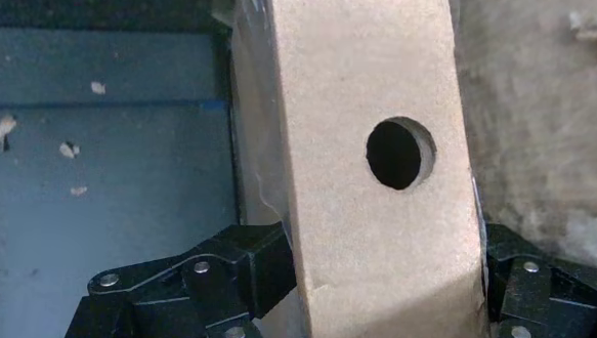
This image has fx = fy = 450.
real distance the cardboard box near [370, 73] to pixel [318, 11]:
2 centimeters
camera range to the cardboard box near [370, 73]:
12 centimeters
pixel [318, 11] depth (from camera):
12 centimeters
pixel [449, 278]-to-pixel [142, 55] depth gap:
18 centimeters
